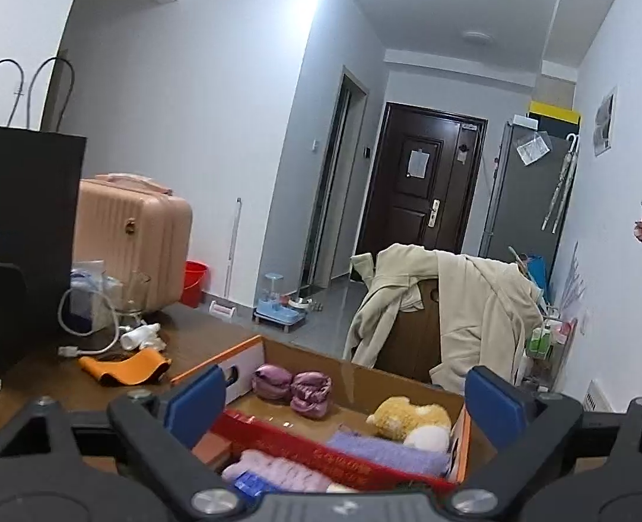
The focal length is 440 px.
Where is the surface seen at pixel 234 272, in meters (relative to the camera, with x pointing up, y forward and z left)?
(-0.085, 3.168, 0.631)

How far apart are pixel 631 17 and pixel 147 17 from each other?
3.67 m

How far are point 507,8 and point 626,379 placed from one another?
293.6 cm

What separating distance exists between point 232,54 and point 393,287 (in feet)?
8.35

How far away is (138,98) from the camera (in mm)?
3360

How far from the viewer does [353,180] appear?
4.64 m

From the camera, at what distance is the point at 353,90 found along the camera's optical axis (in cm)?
410.0

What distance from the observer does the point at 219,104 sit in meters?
3.09

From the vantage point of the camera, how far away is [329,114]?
357.6 cm

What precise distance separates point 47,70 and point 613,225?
11.187 feet

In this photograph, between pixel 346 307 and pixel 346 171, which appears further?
pixel 346 171

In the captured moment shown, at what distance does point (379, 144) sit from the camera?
194.25 inches

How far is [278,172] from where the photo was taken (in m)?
3.03

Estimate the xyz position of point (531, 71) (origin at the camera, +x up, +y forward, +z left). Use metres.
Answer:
(1.978, 3.891, -2.151)

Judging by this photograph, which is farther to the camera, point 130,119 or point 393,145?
point 393,145

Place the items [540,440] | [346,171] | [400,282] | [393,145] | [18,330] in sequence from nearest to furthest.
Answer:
[540,440]
[18,330]
[400,282]
[346,171]
[393,145]

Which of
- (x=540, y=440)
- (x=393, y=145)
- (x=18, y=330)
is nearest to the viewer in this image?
(x=540, y=440)

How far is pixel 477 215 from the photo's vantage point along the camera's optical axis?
15.105 ft

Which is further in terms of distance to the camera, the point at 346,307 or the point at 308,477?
the point at 346,307

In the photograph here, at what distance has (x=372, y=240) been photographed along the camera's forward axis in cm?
504.9

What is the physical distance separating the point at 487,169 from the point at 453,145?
466 mm

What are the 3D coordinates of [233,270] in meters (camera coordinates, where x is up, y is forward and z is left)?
(-0.068, 3.171, 0.636)

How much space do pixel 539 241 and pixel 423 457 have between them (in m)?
2.81
